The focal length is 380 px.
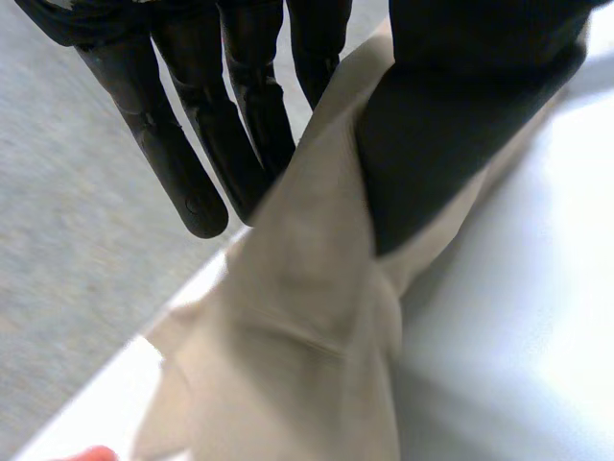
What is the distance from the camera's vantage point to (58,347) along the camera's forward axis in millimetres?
546

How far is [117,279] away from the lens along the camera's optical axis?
0.581 metres

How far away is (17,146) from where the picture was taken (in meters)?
0.513

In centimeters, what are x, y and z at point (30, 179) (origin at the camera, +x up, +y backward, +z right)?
(7.6, -52.1, -38.8)

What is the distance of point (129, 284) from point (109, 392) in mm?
169

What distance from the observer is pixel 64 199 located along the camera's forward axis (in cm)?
54.3

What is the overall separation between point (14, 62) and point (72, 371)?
442 mm

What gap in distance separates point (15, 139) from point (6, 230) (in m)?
0.126

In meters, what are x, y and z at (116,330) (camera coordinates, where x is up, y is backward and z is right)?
(-0.151, -0.583, -0.298)

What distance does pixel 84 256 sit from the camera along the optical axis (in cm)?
55.8

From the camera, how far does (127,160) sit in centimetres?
58.1

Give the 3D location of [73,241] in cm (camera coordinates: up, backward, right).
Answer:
(-1.1, -55.0, -34.5)

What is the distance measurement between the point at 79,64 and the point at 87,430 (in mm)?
494

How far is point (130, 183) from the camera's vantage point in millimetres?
586

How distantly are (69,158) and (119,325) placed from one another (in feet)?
0.854

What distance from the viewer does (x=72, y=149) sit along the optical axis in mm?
545

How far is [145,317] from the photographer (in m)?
0.603

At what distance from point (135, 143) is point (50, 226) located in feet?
0.564
